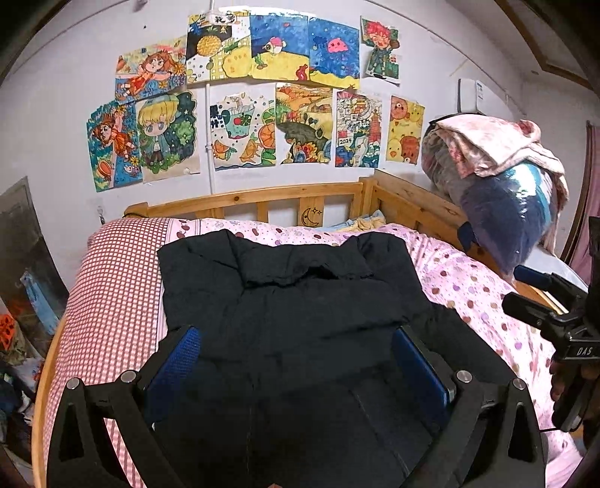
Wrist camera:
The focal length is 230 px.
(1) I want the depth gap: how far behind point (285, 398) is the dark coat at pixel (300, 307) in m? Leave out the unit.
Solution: 0.100
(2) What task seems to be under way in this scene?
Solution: Folding a jacket
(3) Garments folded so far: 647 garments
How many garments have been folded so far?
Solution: 647 garments
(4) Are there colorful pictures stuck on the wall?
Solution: Yes, several colorful pictures are on the wall.
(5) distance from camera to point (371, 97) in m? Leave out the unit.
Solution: 0.866
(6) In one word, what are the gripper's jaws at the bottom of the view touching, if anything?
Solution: Jacket
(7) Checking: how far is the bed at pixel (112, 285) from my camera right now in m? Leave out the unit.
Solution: 0.305
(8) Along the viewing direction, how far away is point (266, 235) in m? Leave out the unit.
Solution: 0.550
